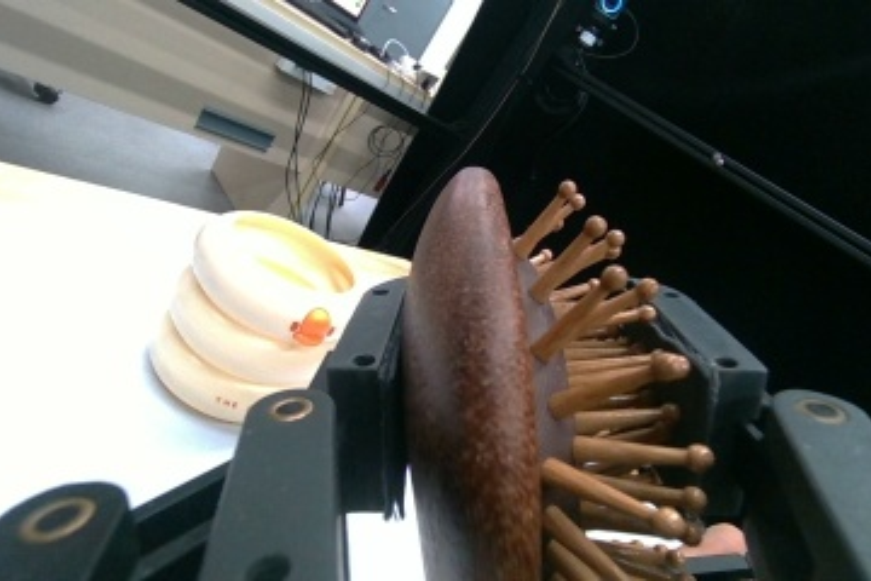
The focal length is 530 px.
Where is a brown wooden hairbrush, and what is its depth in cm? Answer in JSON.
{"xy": [564, 482], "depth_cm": 7.8}
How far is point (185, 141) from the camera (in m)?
2.15
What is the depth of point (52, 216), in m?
0.36
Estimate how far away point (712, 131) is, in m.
1.24
